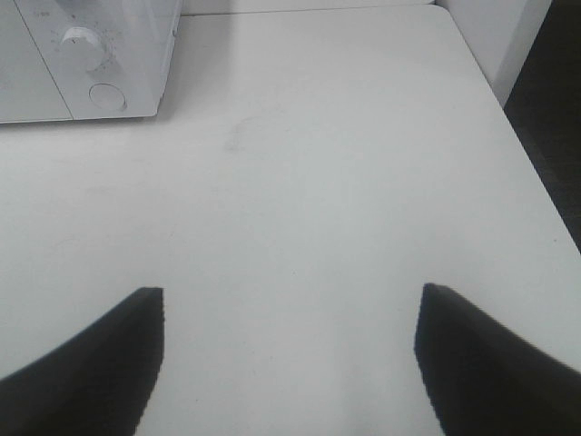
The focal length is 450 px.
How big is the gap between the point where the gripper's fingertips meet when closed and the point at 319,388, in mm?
231

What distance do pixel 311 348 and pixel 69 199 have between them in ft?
0.91

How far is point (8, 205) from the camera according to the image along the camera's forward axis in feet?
1.46

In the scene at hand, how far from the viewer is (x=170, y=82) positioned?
571mm

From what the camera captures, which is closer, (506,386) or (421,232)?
(506,386)

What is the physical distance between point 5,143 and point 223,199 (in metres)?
0.26

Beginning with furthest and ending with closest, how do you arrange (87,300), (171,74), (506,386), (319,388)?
(171,74)
(87,300)
(319,388)
(506,386)

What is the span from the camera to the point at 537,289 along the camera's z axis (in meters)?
0.38

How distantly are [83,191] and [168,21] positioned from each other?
24.5 centimetres

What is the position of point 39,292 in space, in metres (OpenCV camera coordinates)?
(-0.208, 0.077, 0.380)

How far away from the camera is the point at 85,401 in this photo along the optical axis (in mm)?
76

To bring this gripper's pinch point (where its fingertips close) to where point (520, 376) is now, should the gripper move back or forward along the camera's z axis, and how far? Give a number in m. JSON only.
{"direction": "back", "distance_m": 0.045}

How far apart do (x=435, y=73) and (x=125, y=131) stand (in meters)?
0.38

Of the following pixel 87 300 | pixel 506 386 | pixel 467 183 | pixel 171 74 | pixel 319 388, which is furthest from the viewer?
pixel 171 74

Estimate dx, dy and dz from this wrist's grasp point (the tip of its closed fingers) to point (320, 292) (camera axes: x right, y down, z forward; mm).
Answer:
(25, 45, 256)

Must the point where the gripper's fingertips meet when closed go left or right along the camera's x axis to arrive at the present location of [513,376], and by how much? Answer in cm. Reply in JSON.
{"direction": "right", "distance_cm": 3.7}

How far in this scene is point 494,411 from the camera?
0.08 meters

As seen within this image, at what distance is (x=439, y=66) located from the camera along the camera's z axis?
0.59m

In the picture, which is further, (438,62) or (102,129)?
(438,62)

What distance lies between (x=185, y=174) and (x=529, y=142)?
1.38 m

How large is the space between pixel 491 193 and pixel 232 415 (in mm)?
310

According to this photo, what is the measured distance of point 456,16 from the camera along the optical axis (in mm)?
649

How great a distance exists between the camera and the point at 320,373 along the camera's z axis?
1.091 ft

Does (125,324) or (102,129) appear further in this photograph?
(102,129)

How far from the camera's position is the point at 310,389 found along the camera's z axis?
32.5 cm

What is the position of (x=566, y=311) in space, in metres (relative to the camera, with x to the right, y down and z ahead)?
(0.219, 0.088, 0.363)

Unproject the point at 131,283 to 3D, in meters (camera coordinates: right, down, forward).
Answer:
(-0.134, 0.070, 0.385)
